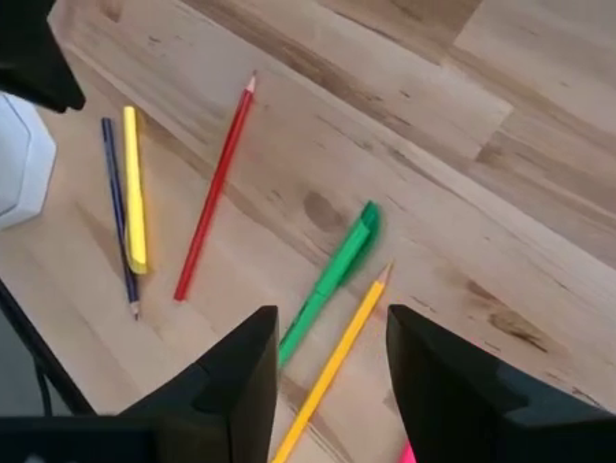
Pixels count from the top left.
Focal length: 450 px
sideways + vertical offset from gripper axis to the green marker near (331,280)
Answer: right: 1.1 centimeters, down: 5.7 centimeters
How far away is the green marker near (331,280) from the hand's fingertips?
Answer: 16.1 centimeters
